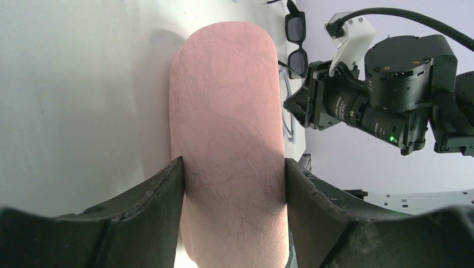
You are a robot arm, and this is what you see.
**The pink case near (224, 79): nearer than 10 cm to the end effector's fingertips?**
Yes

